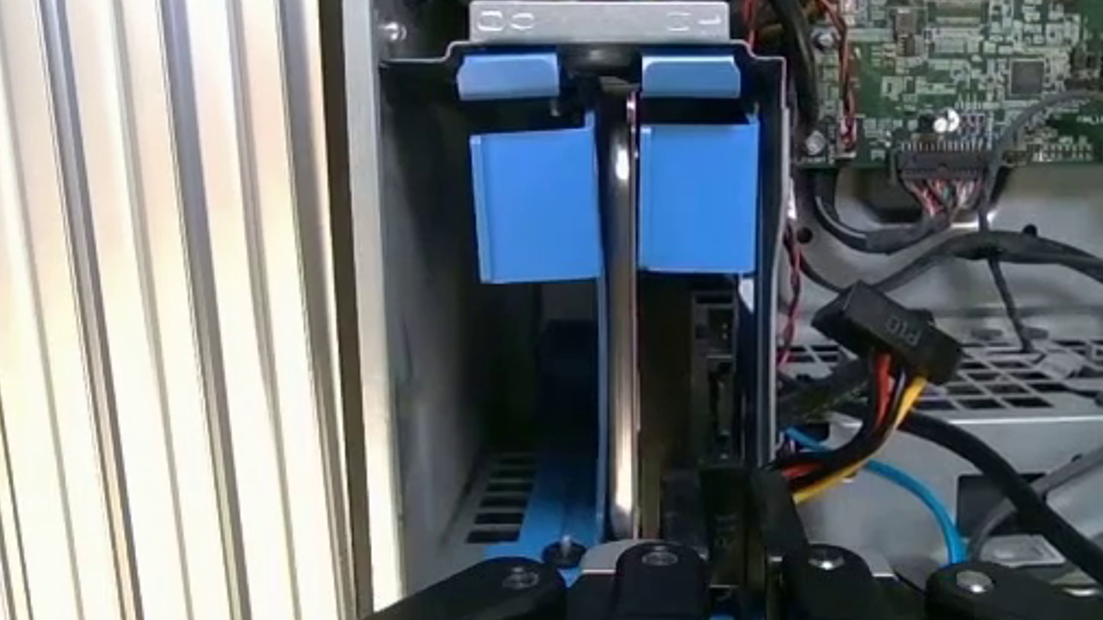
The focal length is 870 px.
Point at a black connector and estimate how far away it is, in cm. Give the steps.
Position in the image: (861, 319)
Endpoints: (831, 302), (956, 370)
Span in pixels = √((956 - 831)² + (370 - 302)²) = 142 px
True span ≈ 2.5 cm
Depth = focal length · true span / span in pixels = 870 · 2.5 / 142 = 15.3 cm
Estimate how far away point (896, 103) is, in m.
0.290
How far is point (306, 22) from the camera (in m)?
0.301
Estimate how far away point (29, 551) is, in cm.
32.3
